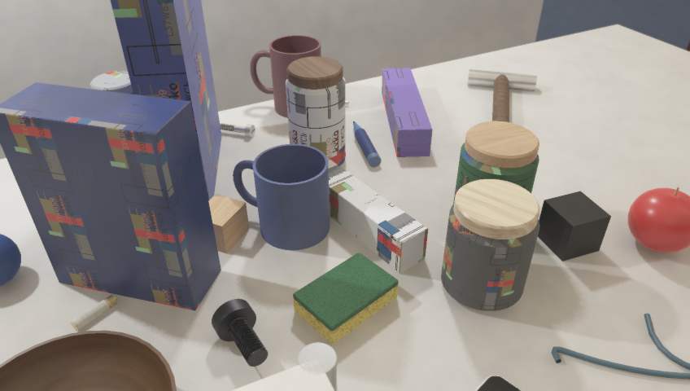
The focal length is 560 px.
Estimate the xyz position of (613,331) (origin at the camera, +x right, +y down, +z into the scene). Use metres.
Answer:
(0.252, 0.128, 0.525)

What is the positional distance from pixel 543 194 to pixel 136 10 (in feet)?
1.669

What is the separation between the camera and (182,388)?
18.76 inches

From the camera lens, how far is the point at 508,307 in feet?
1.803

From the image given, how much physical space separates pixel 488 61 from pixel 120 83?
25.72 inches

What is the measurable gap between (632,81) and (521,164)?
1.782ft

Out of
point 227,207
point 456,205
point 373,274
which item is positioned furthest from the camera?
point 227,207

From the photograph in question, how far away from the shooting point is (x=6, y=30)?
898 mm

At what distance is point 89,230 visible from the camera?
517mm

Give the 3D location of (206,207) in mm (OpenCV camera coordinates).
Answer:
(-133, 11, 536)

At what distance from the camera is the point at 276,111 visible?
0.879m

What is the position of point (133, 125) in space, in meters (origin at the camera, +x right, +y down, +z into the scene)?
(-0.167, -0.055, 0.442)

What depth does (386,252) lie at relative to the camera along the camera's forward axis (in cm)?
59.2

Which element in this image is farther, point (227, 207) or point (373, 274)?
point (227, 207)

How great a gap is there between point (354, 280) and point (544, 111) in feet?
1.648

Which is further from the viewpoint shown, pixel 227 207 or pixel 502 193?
pixel 227 207

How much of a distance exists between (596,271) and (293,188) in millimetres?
330

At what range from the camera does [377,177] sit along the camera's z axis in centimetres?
73.2

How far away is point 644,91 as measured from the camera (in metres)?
0.936

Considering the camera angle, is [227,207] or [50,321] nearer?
[50,321]

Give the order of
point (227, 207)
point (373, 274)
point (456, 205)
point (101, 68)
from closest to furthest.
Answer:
point (456, 205), point (373, 274), point (227, 207), point (101, 68)

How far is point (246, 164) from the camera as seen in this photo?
62.1cm

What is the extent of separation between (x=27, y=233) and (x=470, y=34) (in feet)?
3.444
